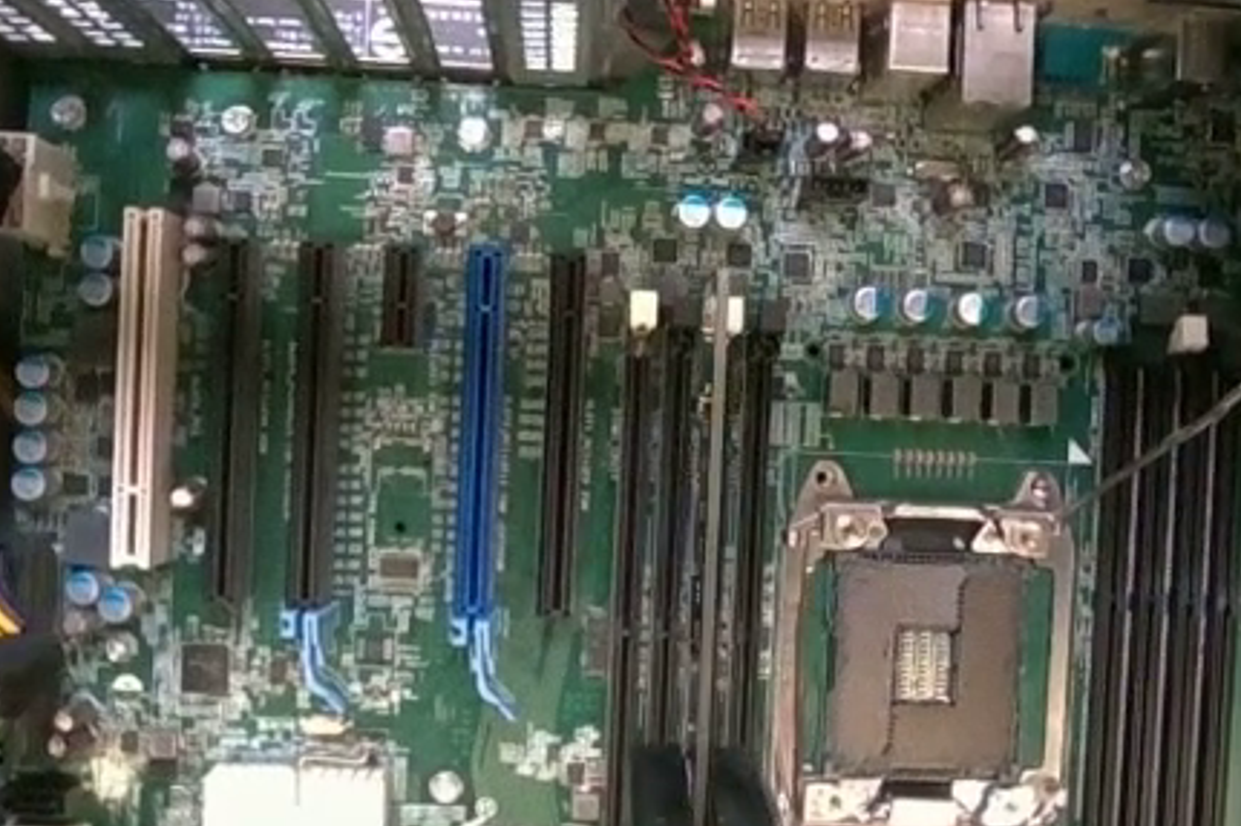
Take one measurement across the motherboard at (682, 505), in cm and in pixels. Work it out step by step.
True size: about 27.2 cm
Edges: (17, 538), (1096, 485)
Size in the image = sqrt((1096 - 17)^2 + (538 - 485)^2) = 1080 px
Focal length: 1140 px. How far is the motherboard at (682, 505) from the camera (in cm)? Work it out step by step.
Distance from the camera = focal length * true size / size in the image = 1140 * 27.2 / 1080 = 28.7 cm
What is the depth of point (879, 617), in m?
0.290
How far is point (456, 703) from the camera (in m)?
0.287
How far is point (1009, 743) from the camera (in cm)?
29.2
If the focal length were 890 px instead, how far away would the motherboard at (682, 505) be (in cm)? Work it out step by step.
Distance from the camera = focal length * true size / size in the image = 890 * 27.2 / 1080 = 22.4 cm
